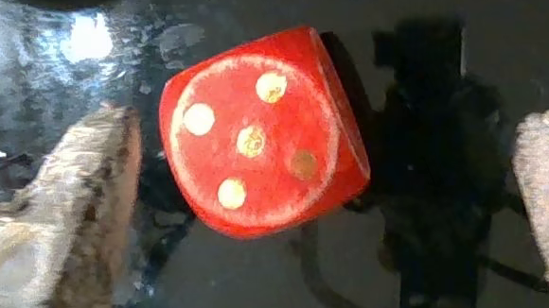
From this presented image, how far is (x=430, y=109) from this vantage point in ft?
0.700

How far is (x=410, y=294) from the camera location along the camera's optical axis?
222mm

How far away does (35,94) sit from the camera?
24.8cm

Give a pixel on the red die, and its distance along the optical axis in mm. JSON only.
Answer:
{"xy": [263, 133], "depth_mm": 170}

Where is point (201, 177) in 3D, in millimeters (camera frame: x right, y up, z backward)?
(-21, -7, -175)

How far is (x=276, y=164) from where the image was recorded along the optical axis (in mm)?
171

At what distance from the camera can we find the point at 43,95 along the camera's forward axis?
0.247 m

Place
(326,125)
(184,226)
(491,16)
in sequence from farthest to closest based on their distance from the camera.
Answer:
1. (184,226)
2. (491,16)
3. (326,125)

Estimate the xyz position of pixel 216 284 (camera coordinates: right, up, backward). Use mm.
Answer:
(-23, -52, -239)

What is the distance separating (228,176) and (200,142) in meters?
0.013

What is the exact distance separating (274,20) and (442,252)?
103 millimetres

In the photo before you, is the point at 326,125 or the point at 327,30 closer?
the point at 326,125

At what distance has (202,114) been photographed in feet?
0.567

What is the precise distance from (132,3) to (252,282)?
0.117 metres

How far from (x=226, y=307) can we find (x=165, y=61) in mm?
99

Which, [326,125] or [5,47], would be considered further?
[5,47]

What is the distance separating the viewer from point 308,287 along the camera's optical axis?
231mm

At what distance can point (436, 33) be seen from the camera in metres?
0.210
